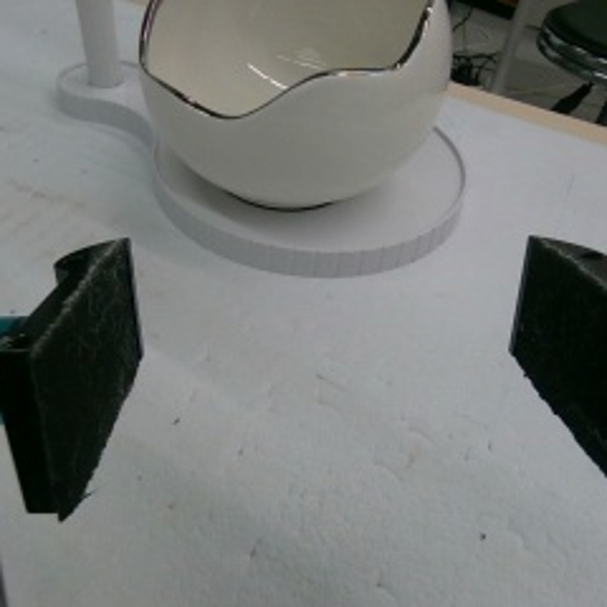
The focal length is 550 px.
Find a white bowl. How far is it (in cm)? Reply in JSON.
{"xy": [292, 97], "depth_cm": 18.9}
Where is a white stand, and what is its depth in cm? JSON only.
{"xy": [317, 228], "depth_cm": 25.1}
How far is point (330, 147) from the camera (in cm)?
20.5
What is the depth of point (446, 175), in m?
0.291
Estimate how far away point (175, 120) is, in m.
0.214
